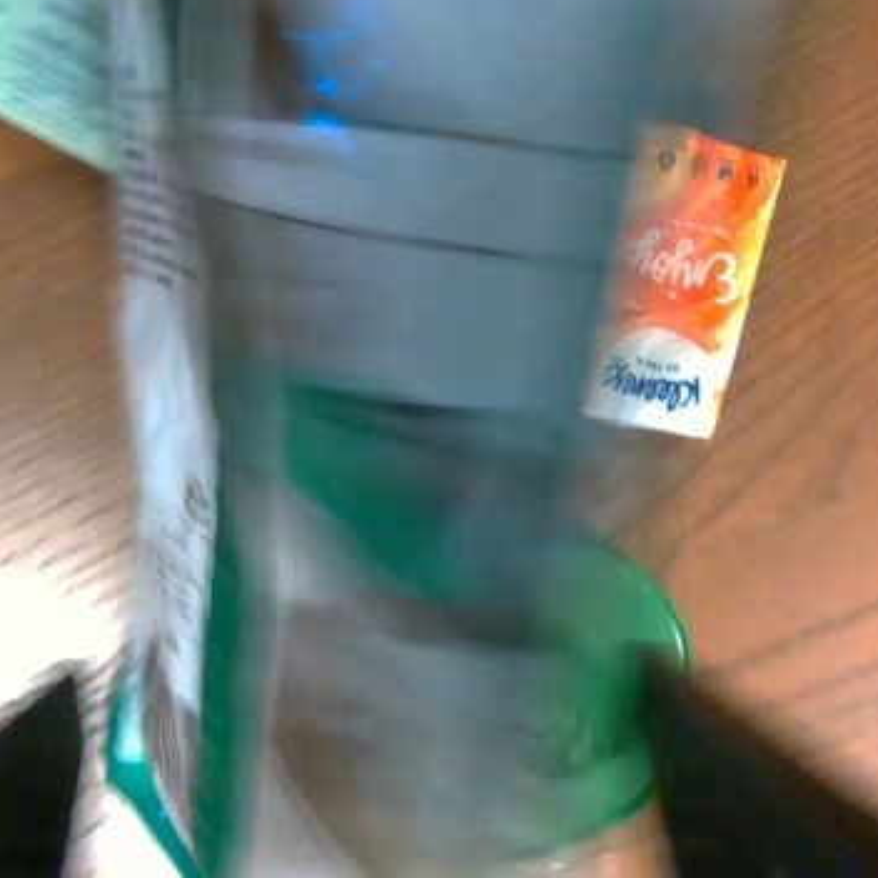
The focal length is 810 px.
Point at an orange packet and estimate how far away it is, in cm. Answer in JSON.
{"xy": [702, 195], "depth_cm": 19.2}
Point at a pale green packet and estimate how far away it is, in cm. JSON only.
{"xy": [3, 43], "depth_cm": 15.9}
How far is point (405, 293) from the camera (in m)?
0.204
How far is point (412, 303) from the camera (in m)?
0.205
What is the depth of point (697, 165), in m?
0.190
